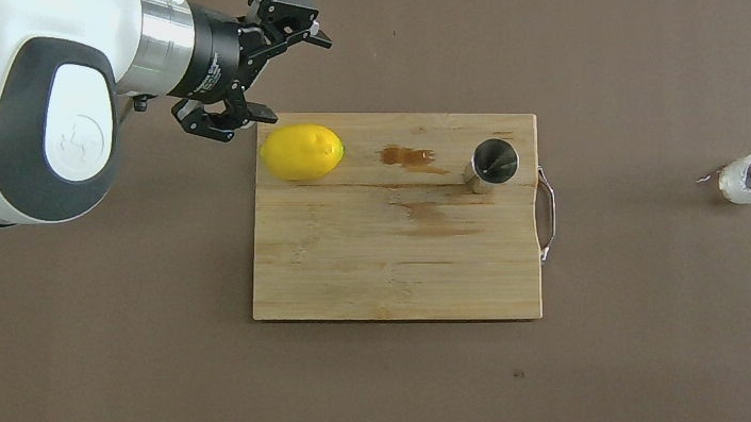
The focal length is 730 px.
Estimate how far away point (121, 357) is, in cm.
84.7
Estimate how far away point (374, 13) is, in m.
0.909
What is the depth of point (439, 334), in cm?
85.6
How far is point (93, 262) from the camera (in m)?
0.858
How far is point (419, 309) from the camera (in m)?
0.842
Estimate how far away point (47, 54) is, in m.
0.432
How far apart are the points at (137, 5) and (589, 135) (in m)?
0.575
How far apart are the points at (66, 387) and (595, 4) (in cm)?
78.1
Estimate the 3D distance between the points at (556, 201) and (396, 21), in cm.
29.5
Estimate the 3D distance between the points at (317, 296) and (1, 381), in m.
0.370
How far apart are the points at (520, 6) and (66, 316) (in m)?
0.661
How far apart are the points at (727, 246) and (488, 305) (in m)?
0.298
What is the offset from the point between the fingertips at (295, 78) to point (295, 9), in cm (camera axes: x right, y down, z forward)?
1.2, -4.8, -8.7
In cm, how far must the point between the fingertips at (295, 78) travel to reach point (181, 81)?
16.2
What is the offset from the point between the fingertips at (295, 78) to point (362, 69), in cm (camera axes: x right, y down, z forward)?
5.7, -3.3, 18.7
